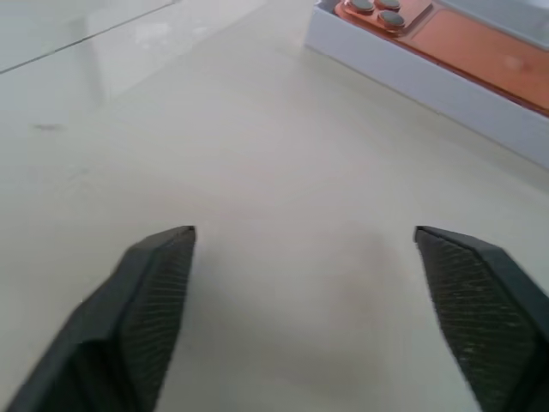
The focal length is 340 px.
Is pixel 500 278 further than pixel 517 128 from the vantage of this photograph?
No

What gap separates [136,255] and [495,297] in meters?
0.073

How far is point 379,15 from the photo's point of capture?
183mm

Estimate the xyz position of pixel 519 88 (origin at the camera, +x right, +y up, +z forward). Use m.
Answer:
(0.127, 0.062, 0.174)

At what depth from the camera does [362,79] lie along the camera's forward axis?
200mm

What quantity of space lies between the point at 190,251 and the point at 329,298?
0.155 feet

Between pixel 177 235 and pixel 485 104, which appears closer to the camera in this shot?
pixel 177 235

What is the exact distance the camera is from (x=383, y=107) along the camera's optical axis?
189 millimetres

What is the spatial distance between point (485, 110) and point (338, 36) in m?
0.088

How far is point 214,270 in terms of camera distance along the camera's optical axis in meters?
0.107

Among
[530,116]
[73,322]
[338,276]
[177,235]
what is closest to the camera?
[73,322]

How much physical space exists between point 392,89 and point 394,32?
0.100ft

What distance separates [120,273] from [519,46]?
255 mm

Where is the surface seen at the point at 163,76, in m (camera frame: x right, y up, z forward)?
(-0.056, 0.066, 0.169)

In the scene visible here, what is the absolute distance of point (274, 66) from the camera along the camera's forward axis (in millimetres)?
193

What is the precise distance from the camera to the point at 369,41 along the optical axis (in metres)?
0.182

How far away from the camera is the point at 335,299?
109 millimetres

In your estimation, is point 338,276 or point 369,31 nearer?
point 338,276

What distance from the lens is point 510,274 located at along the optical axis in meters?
0.066

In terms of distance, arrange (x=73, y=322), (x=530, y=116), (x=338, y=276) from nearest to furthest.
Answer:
(x=73, y=322) → (x=338, y=276) → (x=530, y=116)

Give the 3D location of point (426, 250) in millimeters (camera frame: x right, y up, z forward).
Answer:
(43, -12, 97)

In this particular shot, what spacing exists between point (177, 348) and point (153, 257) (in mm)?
32

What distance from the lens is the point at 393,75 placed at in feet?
0.614
